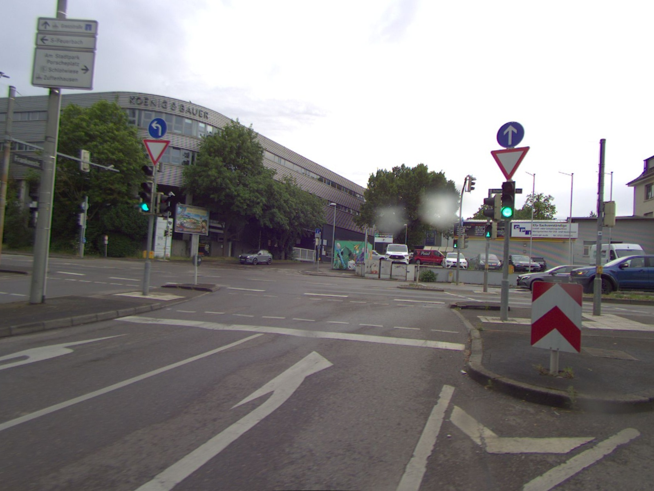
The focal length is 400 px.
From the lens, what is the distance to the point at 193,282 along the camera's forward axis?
13.6m

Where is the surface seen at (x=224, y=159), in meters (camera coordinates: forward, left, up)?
(42.93, 11.02, 8.83)

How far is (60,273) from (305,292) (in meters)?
10.5

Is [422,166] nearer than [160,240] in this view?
No

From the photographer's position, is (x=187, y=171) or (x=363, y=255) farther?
(x=187, y=171)

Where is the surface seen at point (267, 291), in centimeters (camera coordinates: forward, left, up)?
(1299, 193, -145)

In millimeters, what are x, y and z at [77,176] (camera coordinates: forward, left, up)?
(37206, 23442, 6211)

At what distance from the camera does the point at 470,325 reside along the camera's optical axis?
7.52 m

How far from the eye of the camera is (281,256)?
60.3 m

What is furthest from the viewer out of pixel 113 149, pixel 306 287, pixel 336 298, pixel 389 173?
pixel 389 173

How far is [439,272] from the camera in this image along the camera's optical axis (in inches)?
1220

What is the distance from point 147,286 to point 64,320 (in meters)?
6.01

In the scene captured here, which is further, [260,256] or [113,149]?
[260,256]

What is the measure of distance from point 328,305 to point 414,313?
7.38 feet

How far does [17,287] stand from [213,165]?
32994mm

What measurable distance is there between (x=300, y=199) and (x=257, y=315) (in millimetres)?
47549

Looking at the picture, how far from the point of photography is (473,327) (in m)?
7.42

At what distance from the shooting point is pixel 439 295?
13.3 m

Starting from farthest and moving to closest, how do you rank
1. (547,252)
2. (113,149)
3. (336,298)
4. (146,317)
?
(547,252)
(113,149)
(336,298)
(146,317)

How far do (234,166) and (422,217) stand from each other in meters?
38.1

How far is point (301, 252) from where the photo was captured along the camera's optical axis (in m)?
69.2

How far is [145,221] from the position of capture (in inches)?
1554

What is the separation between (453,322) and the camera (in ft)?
27.2
